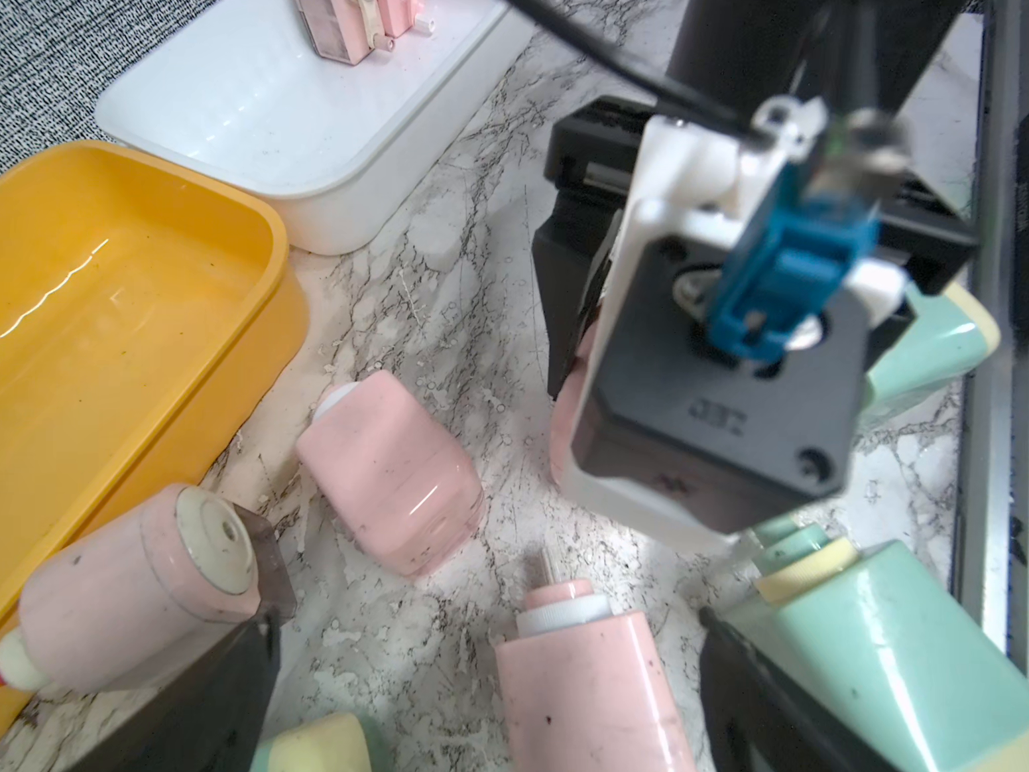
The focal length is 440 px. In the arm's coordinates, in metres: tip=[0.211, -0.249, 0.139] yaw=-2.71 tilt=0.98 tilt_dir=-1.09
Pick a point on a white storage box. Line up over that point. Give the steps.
White storage box: at (307, 129)
Spot straight below the gripper: (489, 646)
Gap right in the image ≈ -0.159 m
Gap up in the image ≈ 0.387 m
Image right, in the arm's axes = (cos(yaw), sin(yaw)) = (cos(-2.71), sin(-2.71)) = (-0.908, -0.418)
Image up, in the arm's axes = (-sin(yaw), cos(yaw)) = (0.418, -0.908)
Move = gap right × image right + gap up × image up = -0.159 × (-0.908, -0.418) + 0.387 × (0.418, -0.908) = (0.306, -0.285) m
Goal = tip + move = (0.211, -0.249) + (0.306, -0.285) = (0.517, -0.534) m
Length of the move = √(0.306² + (-0.285)²) = 0.418 m
Lined up to begin with (within 0.02 m)? 0.418 ≥ 0.02, so no
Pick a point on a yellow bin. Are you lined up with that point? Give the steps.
Yellow bin: at (55, 359)
Spot straight below the gripper: (489, 646)
Gap right in the image ≈ -0.302 m
Gap up in the image ≈ 0.168 m
Image right, in the arm's axes = (cos(yaw), sin(yaw)) = (cos(-2.71), sin(-2.71)) = (-0.908, -0.418)
Image up, in the arm's axes = (-sin(yaw), cos(yaw)) = (0.418, -0.908)
Move = gap right × image right + gap up × image up = -0.302 × (-0.908, -0.418) + 0.168 × (0.418, -0.908) = (0.344, -0.026) m
Goal = tip + move = (0.211, -0.249) + (0.344, -0.026) = (0.555, -0.275) m
Length of the move = √(0.344² + (-0.026)²) = 0.345 m
Lined up (within 0.02 m)? 0.345 ≥ 0.02, so no
